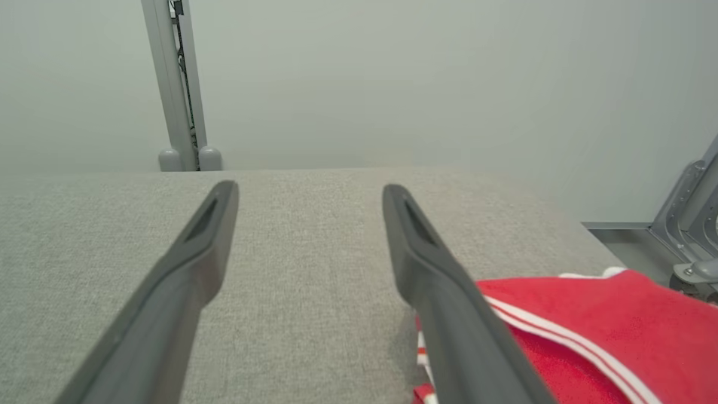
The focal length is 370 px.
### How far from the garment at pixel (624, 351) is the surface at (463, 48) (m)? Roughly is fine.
0.52

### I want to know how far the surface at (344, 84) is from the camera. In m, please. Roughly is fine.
0.60

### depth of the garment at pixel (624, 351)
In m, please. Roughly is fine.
0.17

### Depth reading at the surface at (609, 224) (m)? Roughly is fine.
0.82

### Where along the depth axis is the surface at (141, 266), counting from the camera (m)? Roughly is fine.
0.25

